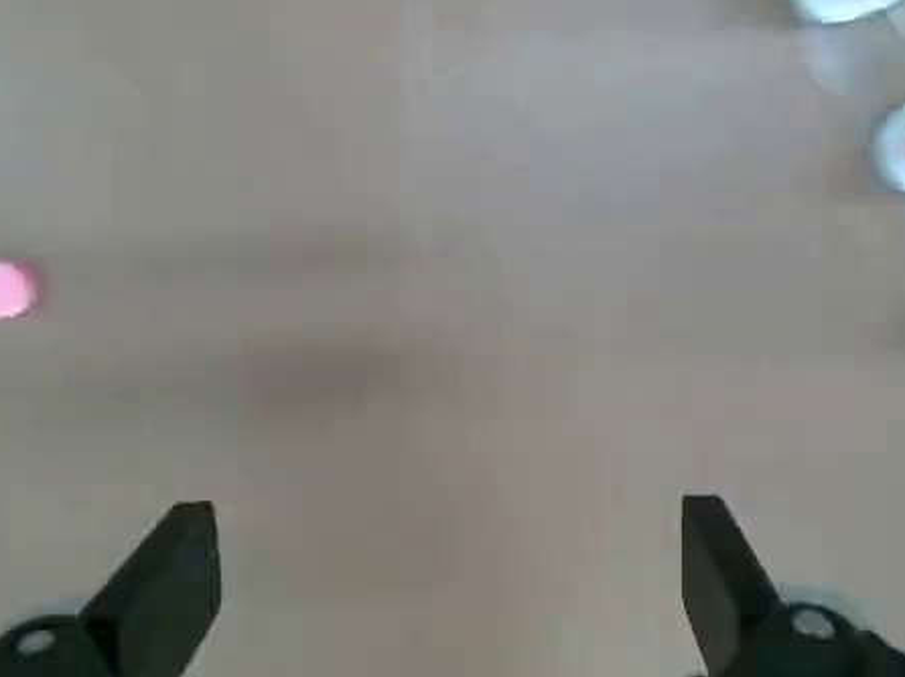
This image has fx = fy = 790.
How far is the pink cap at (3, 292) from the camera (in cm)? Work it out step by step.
Actual span: about 4.2 cm
Edge pixels: (3, 260), (3, 319)
Span in the image = 319 - 260 = 59 px
Depth = focal length * actual span / span in the image = 790 * 4.2 / 59 = 56.2 cm
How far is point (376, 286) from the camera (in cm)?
56.6
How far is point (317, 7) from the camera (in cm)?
54.3
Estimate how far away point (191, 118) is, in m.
0.546
